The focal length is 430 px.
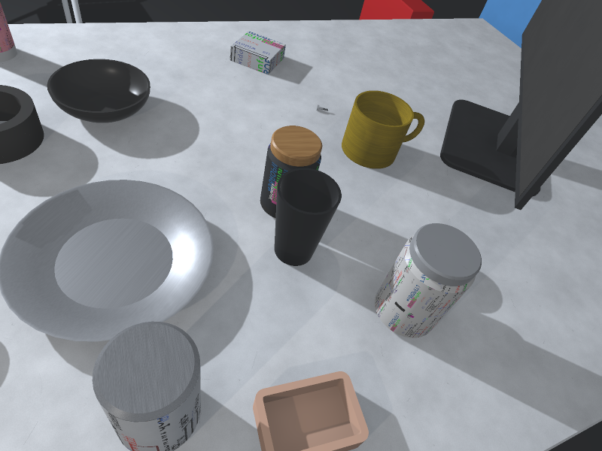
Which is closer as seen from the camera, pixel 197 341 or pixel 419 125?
pixel 197 341

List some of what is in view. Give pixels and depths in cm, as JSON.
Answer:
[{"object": "monitor", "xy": [545, 104], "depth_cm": 55.6}, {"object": "can", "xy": [150, 385], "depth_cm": 29.8}, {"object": "plate", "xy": [105, 259], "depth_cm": 47.6}, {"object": "bowl", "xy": [99, 89], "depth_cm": 66.5}]

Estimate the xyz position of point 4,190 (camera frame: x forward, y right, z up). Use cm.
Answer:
(51.8, -36.0, 4.3)

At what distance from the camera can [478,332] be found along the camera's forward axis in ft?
1.66

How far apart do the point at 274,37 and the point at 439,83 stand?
358 millimetres

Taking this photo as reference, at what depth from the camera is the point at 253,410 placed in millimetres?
400

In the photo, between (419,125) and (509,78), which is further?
(509,78)

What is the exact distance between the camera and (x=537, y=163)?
49.6 centimetres

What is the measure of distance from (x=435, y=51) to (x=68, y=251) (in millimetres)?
872

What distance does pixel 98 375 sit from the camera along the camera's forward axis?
296mm

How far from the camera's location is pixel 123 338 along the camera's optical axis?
0.32 metres

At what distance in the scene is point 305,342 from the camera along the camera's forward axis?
1.504 ft

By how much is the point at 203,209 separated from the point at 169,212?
0.152 ft

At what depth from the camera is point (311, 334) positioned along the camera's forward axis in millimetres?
466

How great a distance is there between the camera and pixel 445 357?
477 mm

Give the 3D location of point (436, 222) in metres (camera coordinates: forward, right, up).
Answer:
(0.614, 0.195, 0.005)

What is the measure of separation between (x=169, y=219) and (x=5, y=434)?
0.26 metres

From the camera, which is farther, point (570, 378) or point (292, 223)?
point (570, 378)
